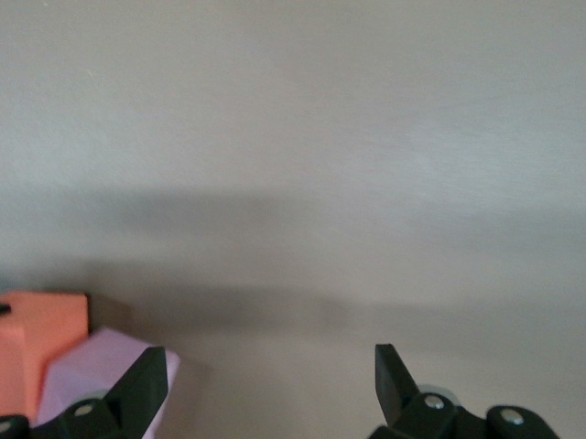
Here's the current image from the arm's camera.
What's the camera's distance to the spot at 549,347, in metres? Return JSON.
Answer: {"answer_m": 0.257}
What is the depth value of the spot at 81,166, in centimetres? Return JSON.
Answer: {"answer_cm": 26.0}
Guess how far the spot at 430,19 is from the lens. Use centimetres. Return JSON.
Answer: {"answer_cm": 24.0}
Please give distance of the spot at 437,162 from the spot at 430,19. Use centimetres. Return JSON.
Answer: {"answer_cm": 9.7}
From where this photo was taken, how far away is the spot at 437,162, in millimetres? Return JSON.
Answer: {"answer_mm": 248}
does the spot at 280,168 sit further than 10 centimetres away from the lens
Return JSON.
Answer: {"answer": true}
